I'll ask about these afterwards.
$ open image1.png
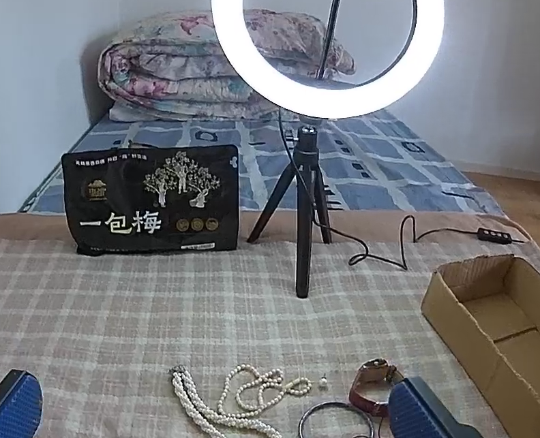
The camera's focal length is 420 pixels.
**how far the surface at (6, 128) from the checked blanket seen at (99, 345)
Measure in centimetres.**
47.9 cm

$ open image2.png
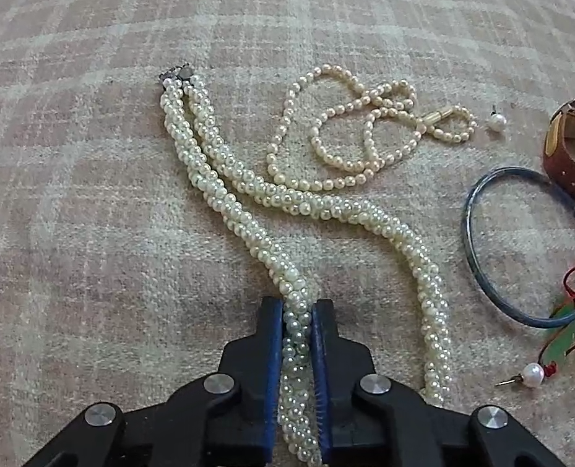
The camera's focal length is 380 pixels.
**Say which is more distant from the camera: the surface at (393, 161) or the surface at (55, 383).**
the surface at (393, 161)

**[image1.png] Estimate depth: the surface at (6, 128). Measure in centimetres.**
63.4 cm

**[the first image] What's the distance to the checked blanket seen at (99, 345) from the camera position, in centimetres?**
40.1 cm

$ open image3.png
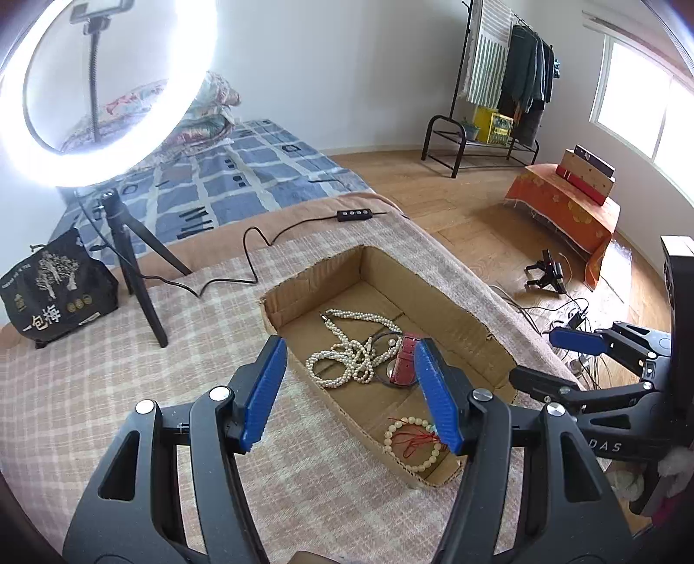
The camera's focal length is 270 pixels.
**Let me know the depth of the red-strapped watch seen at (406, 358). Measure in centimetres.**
24.0 cm

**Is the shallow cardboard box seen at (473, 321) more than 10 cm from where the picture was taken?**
yes

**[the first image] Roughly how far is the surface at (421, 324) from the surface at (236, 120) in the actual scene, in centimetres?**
89.2 cm

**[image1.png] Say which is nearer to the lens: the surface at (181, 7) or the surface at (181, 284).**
the surface at (181, 284)

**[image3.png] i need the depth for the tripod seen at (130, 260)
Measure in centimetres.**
23.5 cm

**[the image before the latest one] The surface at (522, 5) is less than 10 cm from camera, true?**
no

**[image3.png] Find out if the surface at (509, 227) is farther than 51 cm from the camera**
yes

